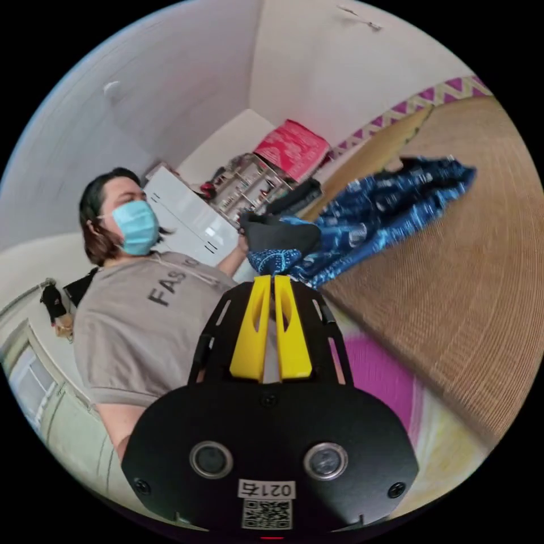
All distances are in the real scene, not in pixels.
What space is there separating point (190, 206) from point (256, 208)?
4.144ft

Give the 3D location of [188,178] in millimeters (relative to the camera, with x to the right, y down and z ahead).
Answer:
(-1932, -2253, 2923)

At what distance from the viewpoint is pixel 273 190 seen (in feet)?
9.62

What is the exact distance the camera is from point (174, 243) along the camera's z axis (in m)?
2.58

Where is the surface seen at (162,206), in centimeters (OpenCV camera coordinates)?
(-202.9, -129.1, 233.5)

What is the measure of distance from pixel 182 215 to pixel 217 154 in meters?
1.74

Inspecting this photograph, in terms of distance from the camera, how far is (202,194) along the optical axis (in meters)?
2.66

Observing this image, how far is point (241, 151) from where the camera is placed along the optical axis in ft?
9.28

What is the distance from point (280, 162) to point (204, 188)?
158.8cm

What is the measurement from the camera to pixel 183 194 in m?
2.32

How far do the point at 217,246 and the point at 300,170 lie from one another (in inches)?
81.38

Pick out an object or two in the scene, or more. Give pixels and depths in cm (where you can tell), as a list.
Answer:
- mat (453, 294)
- white dresser (187, 218): 247.8 cm
- cluttered shelf (249, 184): 296.9 cm

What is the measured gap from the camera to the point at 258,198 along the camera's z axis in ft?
9.91

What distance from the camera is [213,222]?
2.56 m

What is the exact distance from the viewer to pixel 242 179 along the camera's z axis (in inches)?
116.41
